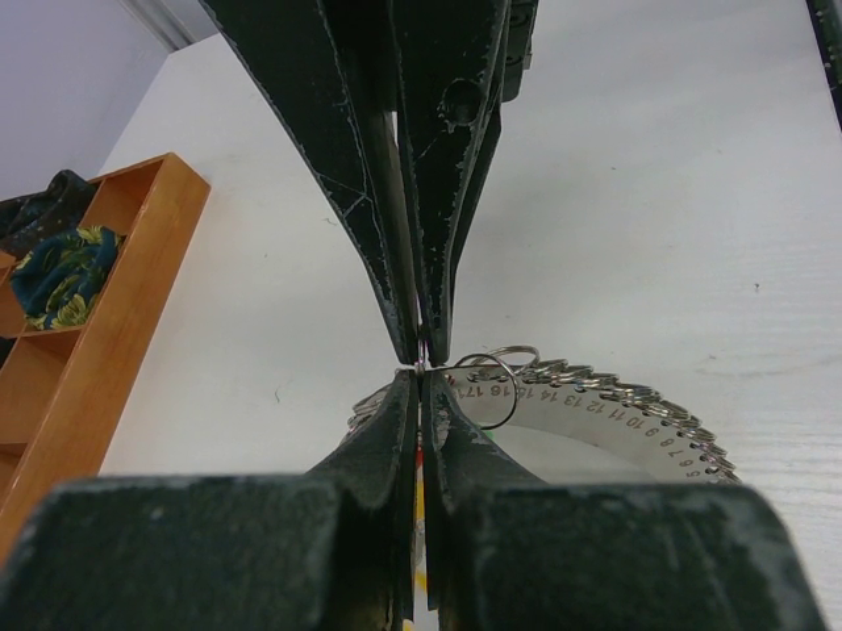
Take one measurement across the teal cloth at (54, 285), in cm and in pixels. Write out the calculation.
Physical size ≈ 8.2 cm
Endpoints: (35, 326), (82, 228)
Size in the image = √((82 − 35)² + (326 − 228)²) = 109 px
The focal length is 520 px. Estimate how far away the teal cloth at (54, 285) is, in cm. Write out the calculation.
Distance from the camera = focal length × physical size / size in the image = 520 × 8.2 / 109 = 39.1 cm
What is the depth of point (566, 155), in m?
0.314
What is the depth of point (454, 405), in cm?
11.4
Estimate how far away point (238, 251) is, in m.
0.410
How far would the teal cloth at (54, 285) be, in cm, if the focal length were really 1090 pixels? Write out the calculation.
Distance from the camera = focal length × physical size / size in the image = 1090 × 8.2 / 109 = 82.0 cm
